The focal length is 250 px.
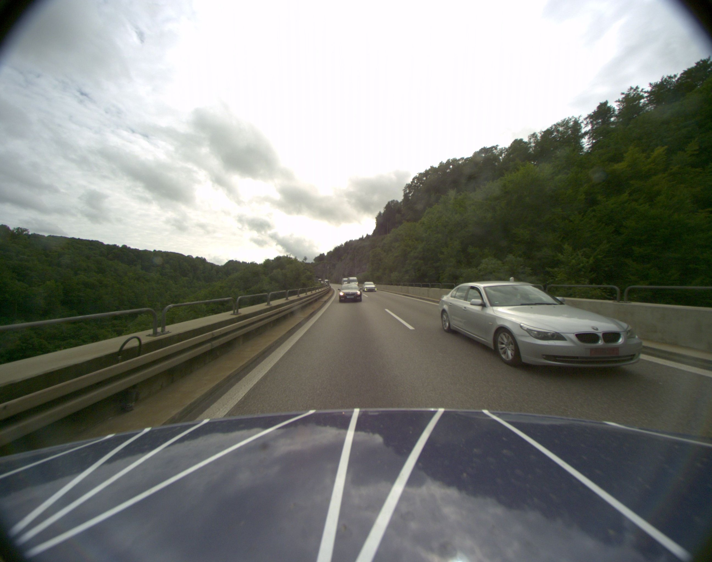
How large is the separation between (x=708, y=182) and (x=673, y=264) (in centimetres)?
1753

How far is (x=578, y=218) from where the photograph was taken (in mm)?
22825

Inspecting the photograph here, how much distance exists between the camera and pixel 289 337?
25.5ft

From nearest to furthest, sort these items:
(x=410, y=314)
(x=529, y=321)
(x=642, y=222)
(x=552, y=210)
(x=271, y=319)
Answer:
(x=529, y=321)
(x=271, y=319)
(x=410, y=314)
(x=642, y=222)
(x=552, y=210)

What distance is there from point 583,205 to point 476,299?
987 inches

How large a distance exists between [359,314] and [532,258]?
20481mm

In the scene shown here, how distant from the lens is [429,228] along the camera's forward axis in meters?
37.9

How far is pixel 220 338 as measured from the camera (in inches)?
184

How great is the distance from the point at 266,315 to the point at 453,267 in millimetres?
21497

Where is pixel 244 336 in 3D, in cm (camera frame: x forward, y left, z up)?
(574, 259, -121)

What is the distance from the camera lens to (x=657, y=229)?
17862 millimetres

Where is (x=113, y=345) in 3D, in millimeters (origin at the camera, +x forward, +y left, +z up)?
(65417, 63690, -16028)

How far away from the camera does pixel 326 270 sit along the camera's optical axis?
47.7m

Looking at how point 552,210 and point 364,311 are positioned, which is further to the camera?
point 552,210

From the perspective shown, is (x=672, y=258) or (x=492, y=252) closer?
(x=672, y=258)

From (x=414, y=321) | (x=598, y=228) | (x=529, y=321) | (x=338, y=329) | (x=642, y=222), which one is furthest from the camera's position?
(x=598, y=228)

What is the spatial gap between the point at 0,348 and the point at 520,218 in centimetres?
3728

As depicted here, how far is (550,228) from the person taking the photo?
25.6m

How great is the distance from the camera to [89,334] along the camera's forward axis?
2.64 metres

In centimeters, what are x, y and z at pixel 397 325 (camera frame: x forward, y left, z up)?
(917, -147, -155)

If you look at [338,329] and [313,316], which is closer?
[338,329]

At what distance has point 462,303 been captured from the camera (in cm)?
783

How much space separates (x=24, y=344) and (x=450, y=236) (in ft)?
111
